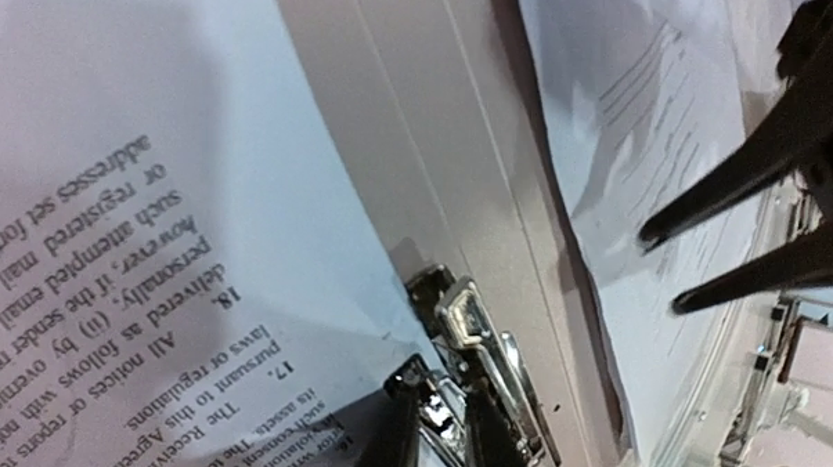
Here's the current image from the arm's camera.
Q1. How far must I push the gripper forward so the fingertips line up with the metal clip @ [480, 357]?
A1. Estimated 0.01 m.

